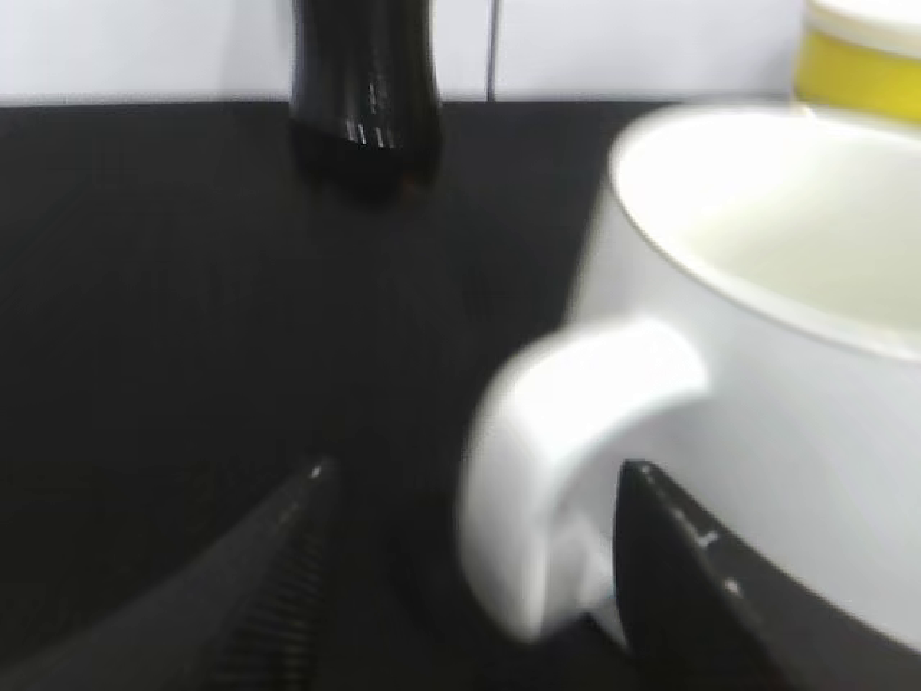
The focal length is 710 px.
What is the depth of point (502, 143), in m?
0.325
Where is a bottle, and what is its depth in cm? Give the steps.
Pixel: (366, 108)
Edge pixels: (291, 101), (438, 101)
Apparent size = 438 − 291 = 147 px
True size ≈ 5.5 cm
Distance from the camera = focal length × true size ÷ apparent size = 710 × 5.5 ÷ 147 = 26.6 cm
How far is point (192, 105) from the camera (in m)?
0.340
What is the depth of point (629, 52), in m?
0.374
